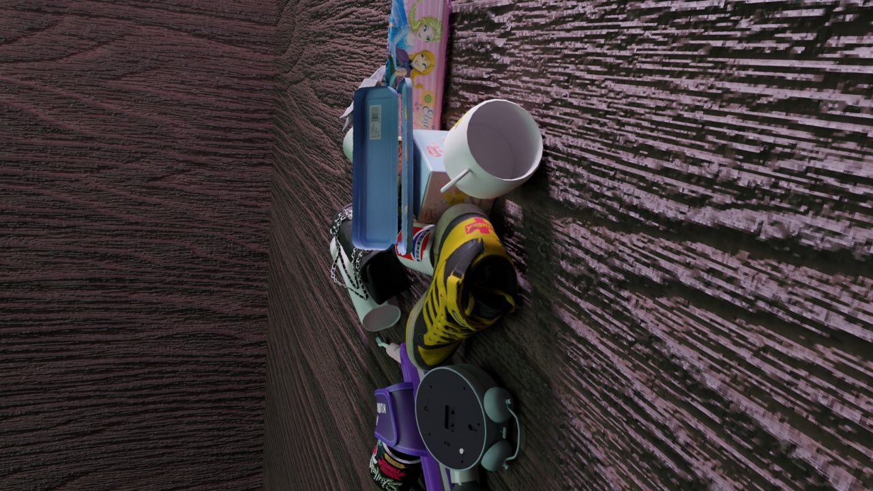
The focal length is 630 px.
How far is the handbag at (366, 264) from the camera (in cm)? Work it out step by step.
Edges: (340, 210), (391, 298)
Actual span across the line of sight ≈ 17.0 cm
Span in the image = √((391 - 340)² + (298 - 210)²) = 102 px
Depth = focal length · actual span / span in the image = 630 · 17.0 / 102 = 105.0 cm
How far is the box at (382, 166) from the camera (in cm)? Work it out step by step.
Edges: (382, 85), (382, 250)
Actual span across the line of sight ≈ 20.3 cm
Span in the image = 250 - 85 = 165 px
Depth = focal length · actual span / span in the image = 630 · 20.3 / 165 = 77.5 cm
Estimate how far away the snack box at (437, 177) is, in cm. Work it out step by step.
Edges: (433, 129), (433, 223)
Actual span across the line of sight ≈ 11.5 cm
Span in the image = 223 - 129 = 94 px
Depth = focal length · actual span / span in the image = 630 · 11.5 / 94 = 77.1 cm
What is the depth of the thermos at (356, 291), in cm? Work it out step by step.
Edges: (329, 245), (400, 317)
Actual span across the line of sight ≈ 18.8 cm
Span in the image = √((400 - 329)² + (317 - 245)²) = 101 px
Depth = focal length · actual span / span in the image = 630 · 18.8 / 101 = 117.3 cm
